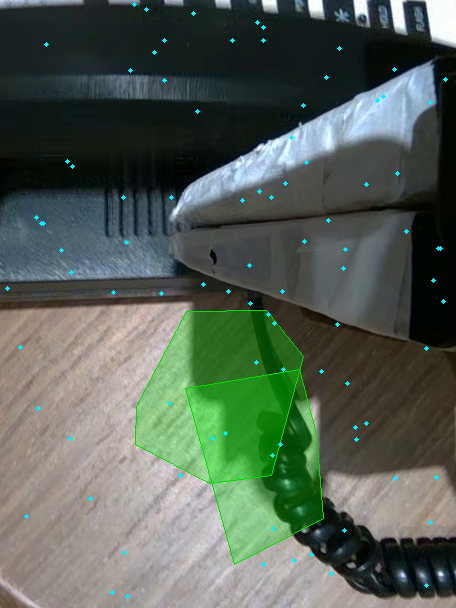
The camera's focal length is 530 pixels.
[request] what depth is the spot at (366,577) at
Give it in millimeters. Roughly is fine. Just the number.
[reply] 171
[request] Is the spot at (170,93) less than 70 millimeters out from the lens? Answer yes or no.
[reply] no
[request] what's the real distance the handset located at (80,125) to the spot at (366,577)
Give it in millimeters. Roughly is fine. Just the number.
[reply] 160
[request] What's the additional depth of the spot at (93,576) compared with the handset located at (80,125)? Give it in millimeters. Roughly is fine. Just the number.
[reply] 55
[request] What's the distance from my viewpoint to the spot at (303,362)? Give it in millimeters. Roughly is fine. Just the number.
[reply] 191
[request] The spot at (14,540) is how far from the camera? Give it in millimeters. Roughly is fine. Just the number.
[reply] 186
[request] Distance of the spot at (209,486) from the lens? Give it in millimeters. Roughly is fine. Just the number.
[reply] 190
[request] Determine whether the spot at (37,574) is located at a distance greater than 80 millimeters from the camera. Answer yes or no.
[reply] yes
